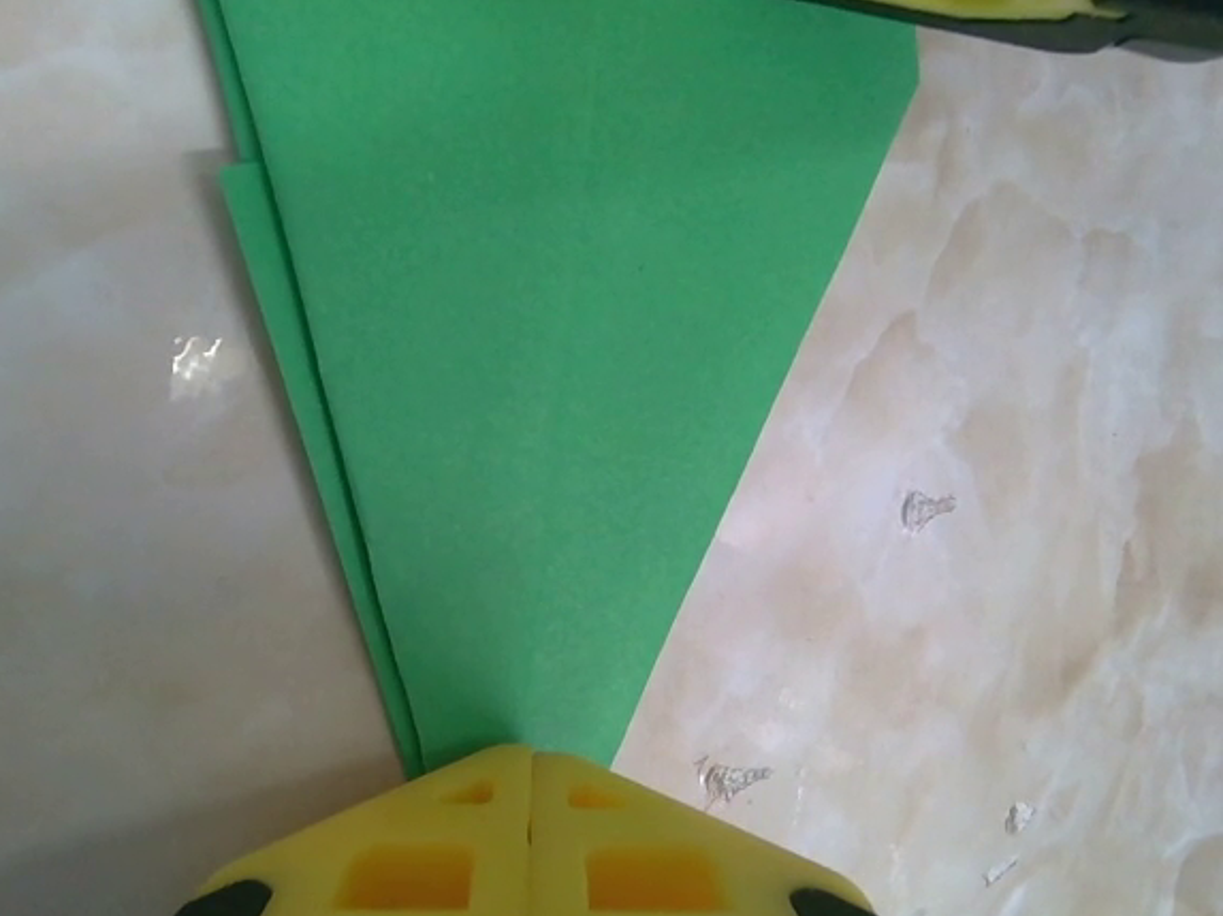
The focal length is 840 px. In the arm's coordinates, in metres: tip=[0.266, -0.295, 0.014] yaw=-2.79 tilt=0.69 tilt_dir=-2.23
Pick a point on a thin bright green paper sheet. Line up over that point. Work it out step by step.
Thin bright green paper sheet: at (547, 206)
Going straight down, the gripper lands at: (523, 789)
Offset right in the picture ≈ 0.002 m
Offset up in the picture ≈ 0.064 m
Picture right, in the arm's axes = (cos(yaw), sin(yaw)) = (cos(-2.79), sin(-2.79)) = (-0.939, -0.344)
Picture up, in the arm's axes = (-sin(yaw), cos(yaw)) = (0.344, -0.939)
Move = offset right × picture right + offset up × picture up = 0.002 × (-0.939, -0.344) + 0.064 × (0.344, -0.939) = (0.020, -0.061) m
Target = tip + move = (0.266, -0.295) + (0.020, -0.061) = (0.286, -0.356) m
Distance to move = √(0.020² + (-0.061)²) = 0.064 m
Lined up before moving (within 0.02 m)? 0.064 ≥ 0.02, so no
